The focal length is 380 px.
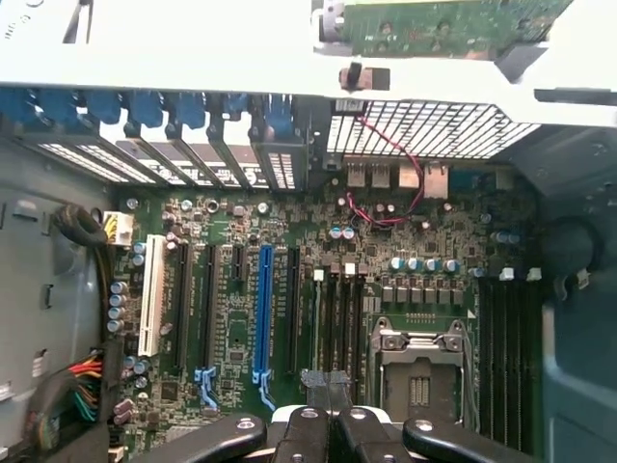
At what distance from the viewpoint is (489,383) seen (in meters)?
0.28

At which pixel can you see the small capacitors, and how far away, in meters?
(415, 261), 0.280 meters

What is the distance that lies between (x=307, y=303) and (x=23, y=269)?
0.18 metres

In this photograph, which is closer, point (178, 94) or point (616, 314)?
point (178, 94)

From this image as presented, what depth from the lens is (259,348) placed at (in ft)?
0.89

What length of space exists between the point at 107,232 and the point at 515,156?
0.27 metres

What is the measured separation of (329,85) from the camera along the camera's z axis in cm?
14.4

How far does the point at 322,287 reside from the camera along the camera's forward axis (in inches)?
11.14

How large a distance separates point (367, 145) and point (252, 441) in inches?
7.70

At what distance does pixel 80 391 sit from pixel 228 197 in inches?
6.38

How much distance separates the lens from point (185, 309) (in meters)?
0.28

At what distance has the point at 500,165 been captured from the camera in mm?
266

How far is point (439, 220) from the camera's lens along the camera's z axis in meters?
0.29

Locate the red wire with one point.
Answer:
(420, 181)

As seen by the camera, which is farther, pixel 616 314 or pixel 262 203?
pixel 262 203

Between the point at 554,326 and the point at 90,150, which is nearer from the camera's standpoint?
the point at 90,150

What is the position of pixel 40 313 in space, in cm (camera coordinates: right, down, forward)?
(-15.7, 4.6, 22.1)

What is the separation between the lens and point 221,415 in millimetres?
275

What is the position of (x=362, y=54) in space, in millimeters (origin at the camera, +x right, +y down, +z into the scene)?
(43, -142, 295)
